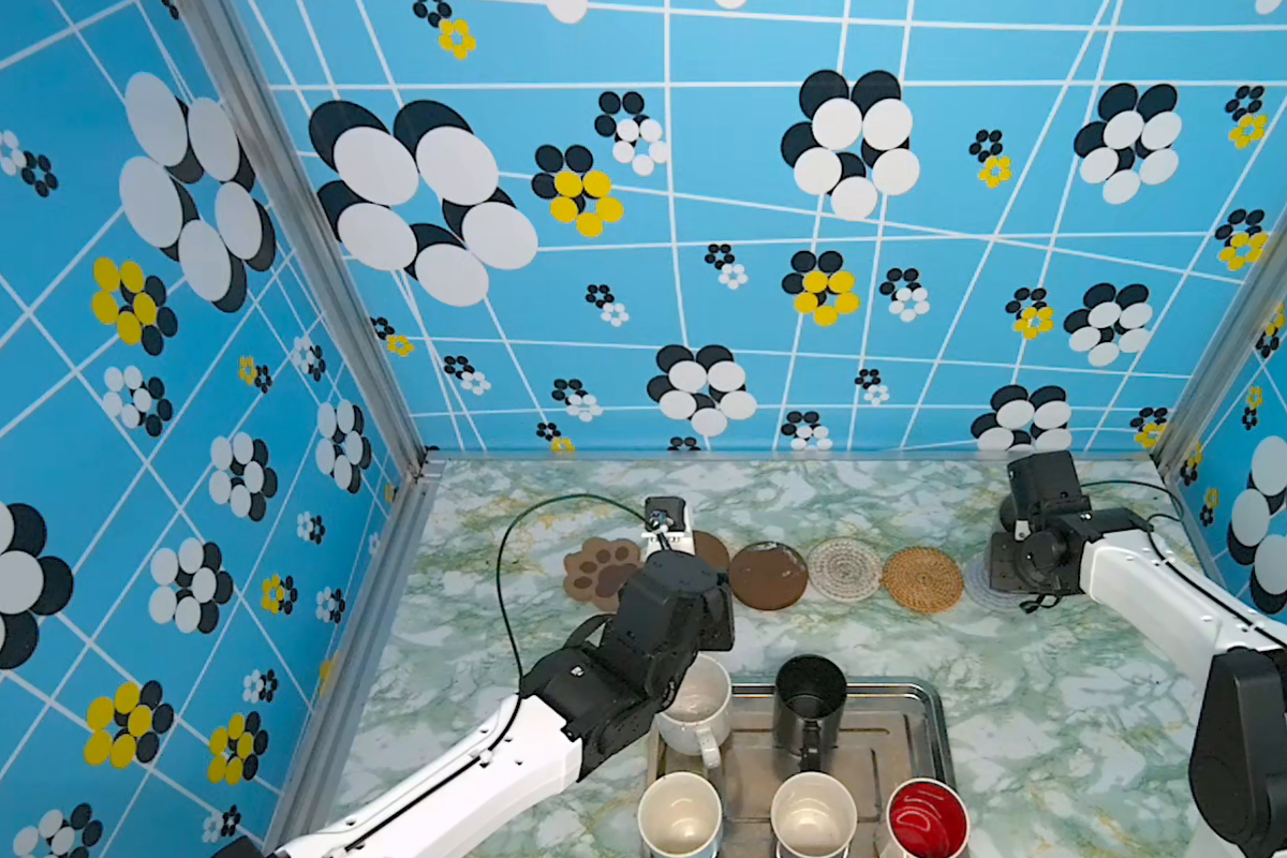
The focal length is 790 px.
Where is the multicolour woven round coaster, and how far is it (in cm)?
(842, 571), 108.5 cm
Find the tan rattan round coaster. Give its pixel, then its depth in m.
(921, 579), 1.080 m
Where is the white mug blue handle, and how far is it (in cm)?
(680, 814), 85.9 cm
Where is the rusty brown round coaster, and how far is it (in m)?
(768, 574), 1.089 m
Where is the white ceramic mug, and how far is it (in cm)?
(701, 709), 94.9 cm
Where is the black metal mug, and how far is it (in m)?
(811, 691), 0.918 m
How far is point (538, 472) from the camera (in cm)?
121.2
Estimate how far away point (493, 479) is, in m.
1.205
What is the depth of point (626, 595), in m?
0.582
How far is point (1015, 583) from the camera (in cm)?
87.6
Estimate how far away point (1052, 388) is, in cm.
117.1
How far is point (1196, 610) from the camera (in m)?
0.564
